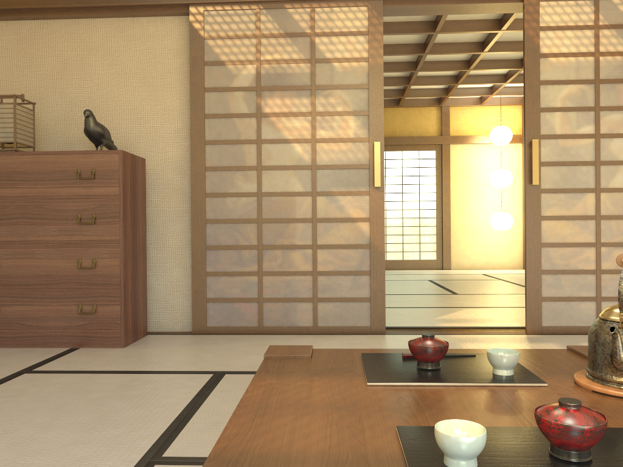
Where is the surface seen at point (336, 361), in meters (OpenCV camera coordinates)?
(0.07, 0.34, 1.44)

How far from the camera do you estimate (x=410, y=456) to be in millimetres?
813

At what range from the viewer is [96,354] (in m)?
3.07

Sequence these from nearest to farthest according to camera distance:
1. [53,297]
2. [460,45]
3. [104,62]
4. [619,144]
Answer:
[53,297], [619,144], [104,62], [460,45]

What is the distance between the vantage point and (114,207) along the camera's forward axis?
3.24 meters

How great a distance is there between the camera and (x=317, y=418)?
101 centimetres

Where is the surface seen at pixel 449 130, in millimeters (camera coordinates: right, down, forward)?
(2443, -1820, 9524)

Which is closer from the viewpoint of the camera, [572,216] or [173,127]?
[572,216]

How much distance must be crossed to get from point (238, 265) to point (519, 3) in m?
2.61

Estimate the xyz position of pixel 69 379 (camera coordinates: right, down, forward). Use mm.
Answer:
(-1146, 690, 2556)

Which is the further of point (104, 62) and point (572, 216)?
point (104, 62)

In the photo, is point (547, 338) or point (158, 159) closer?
point (547, 338)

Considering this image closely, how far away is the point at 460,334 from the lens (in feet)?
11.7

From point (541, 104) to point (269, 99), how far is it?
1822 mm

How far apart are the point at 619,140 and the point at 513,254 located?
6.23 metres

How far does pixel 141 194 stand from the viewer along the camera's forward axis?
11.6 feet

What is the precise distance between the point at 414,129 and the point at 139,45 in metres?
6.55

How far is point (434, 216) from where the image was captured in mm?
9600

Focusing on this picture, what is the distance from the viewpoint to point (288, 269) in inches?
145

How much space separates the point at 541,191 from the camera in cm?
359

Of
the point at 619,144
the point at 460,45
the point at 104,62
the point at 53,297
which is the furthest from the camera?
the point at 460,45

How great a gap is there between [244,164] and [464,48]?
4.24 metres

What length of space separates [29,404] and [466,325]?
284 centimetres
